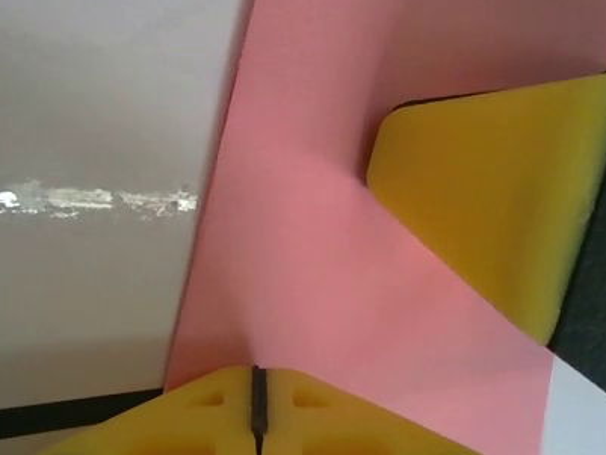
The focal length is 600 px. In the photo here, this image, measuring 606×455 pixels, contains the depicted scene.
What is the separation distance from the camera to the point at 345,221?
105mm

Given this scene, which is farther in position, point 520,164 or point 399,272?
point 399,272

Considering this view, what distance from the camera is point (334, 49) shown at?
0.10 meters

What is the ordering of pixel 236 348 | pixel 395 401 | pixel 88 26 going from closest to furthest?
pixel 88 26
pixel 236 348
pixel 395 401

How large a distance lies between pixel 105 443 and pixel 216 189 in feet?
0.12

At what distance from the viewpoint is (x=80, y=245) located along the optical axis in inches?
3.08

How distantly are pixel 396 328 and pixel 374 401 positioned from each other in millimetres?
14

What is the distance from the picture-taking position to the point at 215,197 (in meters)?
0.09

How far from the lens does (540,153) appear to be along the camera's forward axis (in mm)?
77

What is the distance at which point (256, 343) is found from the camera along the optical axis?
0.319ft

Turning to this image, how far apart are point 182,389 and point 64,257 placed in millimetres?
24

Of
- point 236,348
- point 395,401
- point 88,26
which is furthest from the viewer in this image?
point 395,401

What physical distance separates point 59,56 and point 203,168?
0.03 metres

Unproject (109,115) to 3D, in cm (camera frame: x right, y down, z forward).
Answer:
(-2.6, -1.5, 7.8)

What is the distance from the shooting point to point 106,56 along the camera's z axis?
0.08 metres

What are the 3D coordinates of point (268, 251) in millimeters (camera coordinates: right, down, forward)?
(-6, 4, 96)

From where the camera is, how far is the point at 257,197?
0.09m

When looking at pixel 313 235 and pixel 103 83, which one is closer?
pixel 103 83

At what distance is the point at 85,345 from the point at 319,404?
0.03m

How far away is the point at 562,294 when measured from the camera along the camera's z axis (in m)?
0.08

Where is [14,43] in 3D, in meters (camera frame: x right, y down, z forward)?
(-0.036, -0.023, 0.070)

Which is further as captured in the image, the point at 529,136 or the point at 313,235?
the point at 313,235
